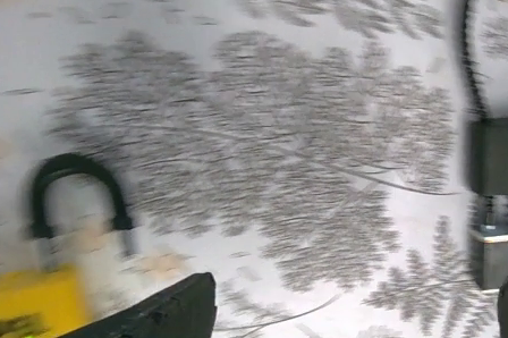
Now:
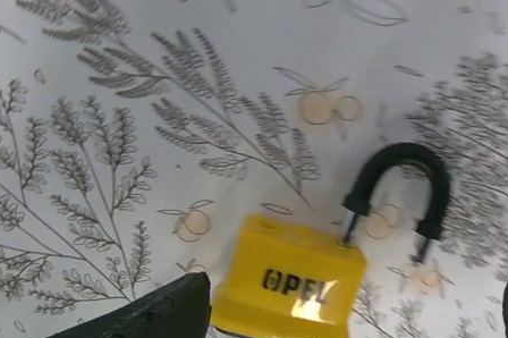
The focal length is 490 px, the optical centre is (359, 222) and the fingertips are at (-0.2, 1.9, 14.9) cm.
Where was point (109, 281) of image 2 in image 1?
out of view
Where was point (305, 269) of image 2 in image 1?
[6, 312]
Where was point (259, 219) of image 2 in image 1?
out of view
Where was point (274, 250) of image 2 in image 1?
out of view
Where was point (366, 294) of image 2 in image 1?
[118, 302]
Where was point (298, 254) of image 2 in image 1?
out of view
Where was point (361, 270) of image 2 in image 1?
[78, 287]
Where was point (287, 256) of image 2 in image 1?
out of view
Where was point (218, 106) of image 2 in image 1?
out of view
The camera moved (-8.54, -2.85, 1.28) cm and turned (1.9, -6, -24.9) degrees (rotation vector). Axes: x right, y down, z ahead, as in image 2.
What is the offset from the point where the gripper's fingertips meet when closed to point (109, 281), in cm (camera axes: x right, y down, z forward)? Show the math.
Same point in image 1: out of view, so can't triangulate
Depth ≈ 18.5 cm
Right of the camera = (x - centre x) * depth / focal length = (109 - 359) * 18.5 / 490 = -9.4 cm
Down from the camera = (y - centre y) * depth / focal length = (281 - 222) * 18.5 / 490 = 2.2 cm
Offset = (right, down, depth) - fingertips = (-9.4, 2.2, 18.5) - (-0.2, 1.9, 14.9) = (-9.2, 0.3, 3.6) cm
If I closed now, would that point be between the fingertips? no
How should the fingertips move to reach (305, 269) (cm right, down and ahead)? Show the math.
Same point in image 1: (6, 312)
Lens distortion: small
Corrected for the turn = (6, 312) rotated by (-1.9, 6, 24.9) degrees = (69, 185)
Shift in x = 69 - 305 = -236 px
Pixels from centre = 69 - 359 = -290 px
Depth = (focal length * move right - pixels from centre * move ahead) / shift = (490 * (-8.54) - (-290) * 1.28) / (-236) = (-4184.6 - (-371.2)) / (-236) = -3813.4 / (-236) = 16.2 cm
Right of the camera = (x - centre x) * depth / focal length = (305 - 359) * 16.2 / 490 = -1.8 cm
Down from the camera = (y - centre y) * depth / focal length = (269 - 222) * 16.2 / 490 = 1.6 cm
Offset = (right, down, depth) - fingertips = (-1.8, 1.6, 16.2) - (-0.2, 1.9, 14.9) = (-1.6, -0.3, 1.3) cm
If I closed now, would that point be between the fingertips? maybe
